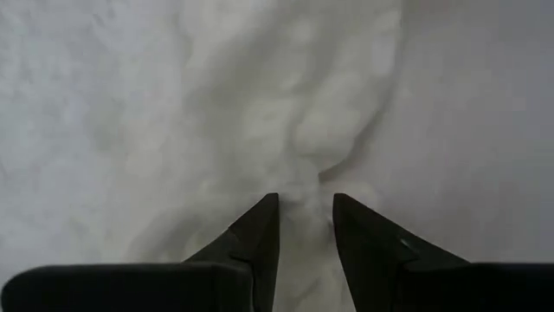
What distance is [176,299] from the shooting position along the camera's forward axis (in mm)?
37

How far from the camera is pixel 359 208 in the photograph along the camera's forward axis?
90 mm

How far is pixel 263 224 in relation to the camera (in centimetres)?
7.9

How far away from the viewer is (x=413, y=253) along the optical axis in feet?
0.203

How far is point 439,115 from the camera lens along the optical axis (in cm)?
12.6

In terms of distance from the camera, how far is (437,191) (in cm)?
12.8

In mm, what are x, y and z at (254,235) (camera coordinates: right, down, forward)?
(-6, 19, 72)

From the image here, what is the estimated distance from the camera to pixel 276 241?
9.3 cm

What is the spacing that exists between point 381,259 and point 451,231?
0.084 m

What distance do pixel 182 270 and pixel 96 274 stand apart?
0.037 feet

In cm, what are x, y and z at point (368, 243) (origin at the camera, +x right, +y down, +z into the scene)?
(2.3, 2.1, 7.2)

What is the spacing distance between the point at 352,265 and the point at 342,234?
0.011 metres

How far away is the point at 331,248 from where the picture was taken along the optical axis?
4.69 inches

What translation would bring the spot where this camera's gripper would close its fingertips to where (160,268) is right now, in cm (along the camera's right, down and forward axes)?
(-2.5, -0.5, -7.4)

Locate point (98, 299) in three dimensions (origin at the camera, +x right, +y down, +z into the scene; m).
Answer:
(-0.024, 0.019, 0.037)

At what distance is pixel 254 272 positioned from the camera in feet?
0.200

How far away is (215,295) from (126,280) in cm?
1.2

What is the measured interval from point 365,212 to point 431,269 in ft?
0.123
